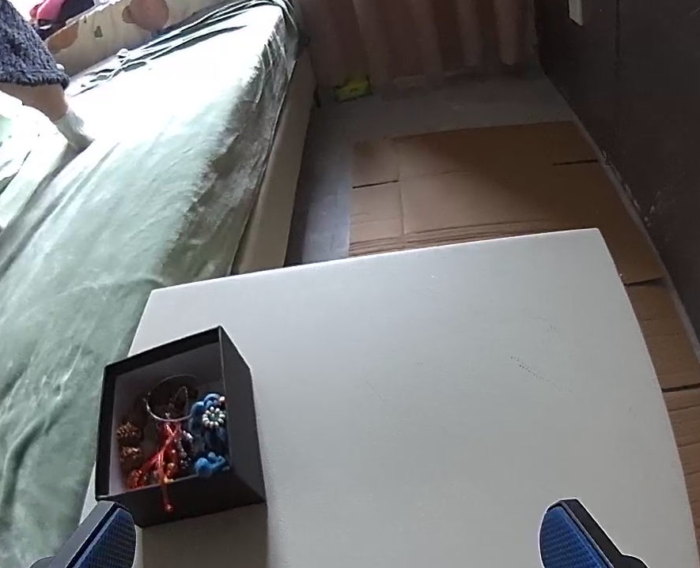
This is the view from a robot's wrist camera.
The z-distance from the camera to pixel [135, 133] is 85 cm.
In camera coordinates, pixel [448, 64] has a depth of 156 cm.
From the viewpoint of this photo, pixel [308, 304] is 41 cm away.
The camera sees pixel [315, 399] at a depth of 35 cm.
